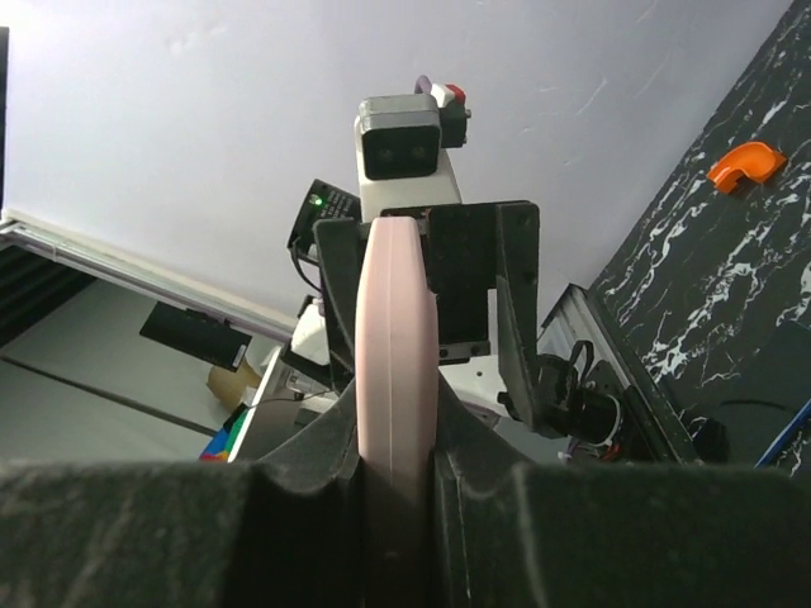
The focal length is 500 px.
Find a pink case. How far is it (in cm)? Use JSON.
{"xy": [395, 322], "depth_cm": 8.3}
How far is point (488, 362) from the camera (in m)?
0.582
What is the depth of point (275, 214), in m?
0.819
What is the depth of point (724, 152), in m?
0.604
